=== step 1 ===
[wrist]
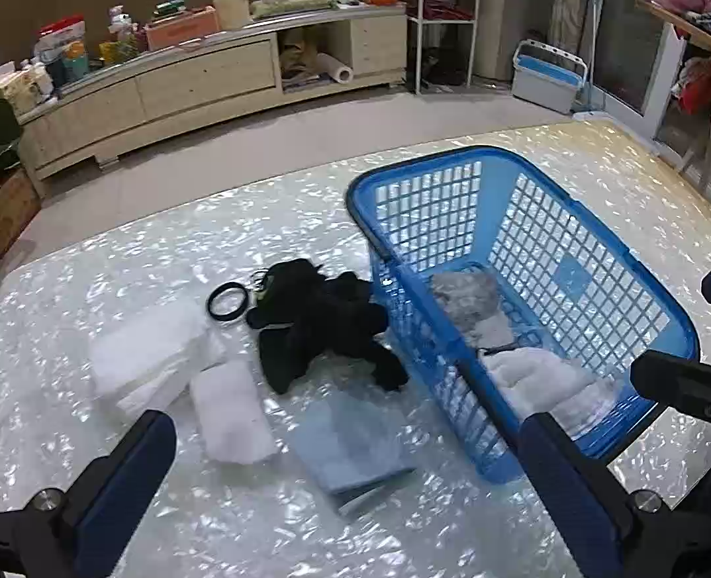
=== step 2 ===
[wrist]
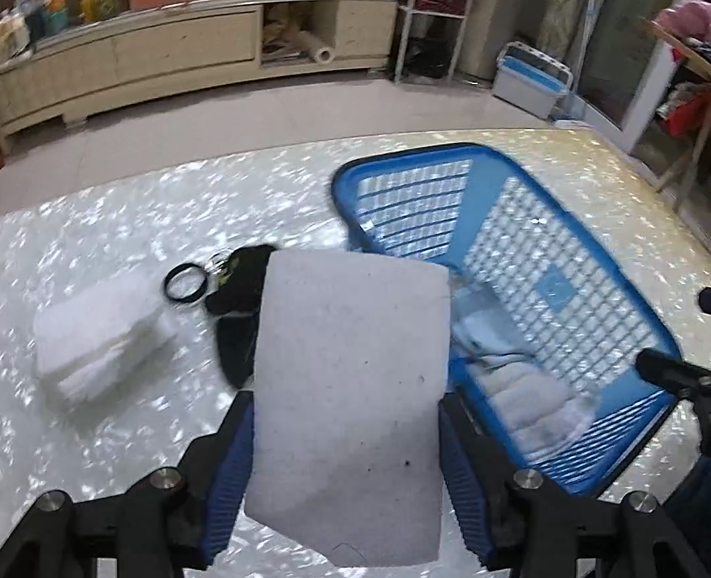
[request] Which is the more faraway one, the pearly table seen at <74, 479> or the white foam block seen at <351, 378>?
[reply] The pearly table
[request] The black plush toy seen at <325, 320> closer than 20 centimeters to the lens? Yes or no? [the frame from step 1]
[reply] No
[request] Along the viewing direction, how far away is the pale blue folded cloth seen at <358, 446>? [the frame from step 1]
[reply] 30.7 centimeters
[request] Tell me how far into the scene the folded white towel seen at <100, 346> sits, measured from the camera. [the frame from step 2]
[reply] 27.3 centimeters
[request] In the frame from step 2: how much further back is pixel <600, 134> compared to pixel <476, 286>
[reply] 136.7 centimeters
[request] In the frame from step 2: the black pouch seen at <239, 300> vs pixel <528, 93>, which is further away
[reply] Pixel <528, 93>
